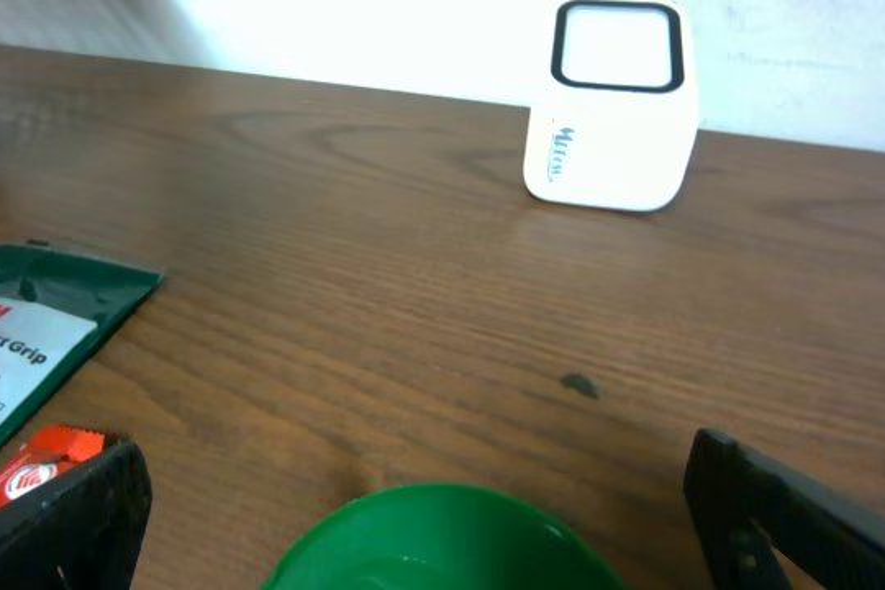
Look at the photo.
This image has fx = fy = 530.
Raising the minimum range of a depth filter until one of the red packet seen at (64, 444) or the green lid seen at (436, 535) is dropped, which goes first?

the green lid

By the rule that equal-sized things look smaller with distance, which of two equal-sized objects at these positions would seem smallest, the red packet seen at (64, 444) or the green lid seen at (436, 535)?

the red packet

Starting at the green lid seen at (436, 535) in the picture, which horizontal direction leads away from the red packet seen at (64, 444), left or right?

right

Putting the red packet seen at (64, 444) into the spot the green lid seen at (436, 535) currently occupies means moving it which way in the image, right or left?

right

